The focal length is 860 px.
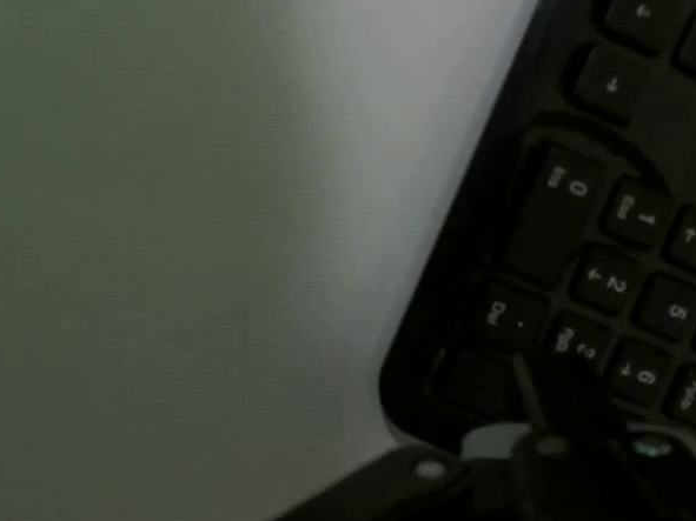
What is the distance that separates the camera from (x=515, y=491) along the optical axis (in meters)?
0.112

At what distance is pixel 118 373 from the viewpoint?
8.85 inches

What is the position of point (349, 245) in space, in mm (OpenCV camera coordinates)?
(0, -4, 229)

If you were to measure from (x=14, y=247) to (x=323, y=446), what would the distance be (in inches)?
3.71

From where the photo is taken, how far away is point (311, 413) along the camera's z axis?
23.3cm

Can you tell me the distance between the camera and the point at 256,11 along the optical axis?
220mm

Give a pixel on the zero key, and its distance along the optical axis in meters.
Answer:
(550, 220), 0.219 meters

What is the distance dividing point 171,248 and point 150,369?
32 mm

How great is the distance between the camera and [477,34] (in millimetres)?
228

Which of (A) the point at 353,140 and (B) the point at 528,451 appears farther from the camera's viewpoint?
(A) the point at 353,140

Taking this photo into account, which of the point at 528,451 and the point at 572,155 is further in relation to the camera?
the point at 572,155

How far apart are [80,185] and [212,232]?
0.111 ft

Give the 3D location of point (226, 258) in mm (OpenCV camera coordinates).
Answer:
(-31, 0, 225)

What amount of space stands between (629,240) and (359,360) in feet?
0.255

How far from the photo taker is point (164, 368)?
226mm

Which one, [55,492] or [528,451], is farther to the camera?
[55,492]

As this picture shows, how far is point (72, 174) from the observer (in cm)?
21.8

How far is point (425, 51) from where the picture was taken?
0.744 ft
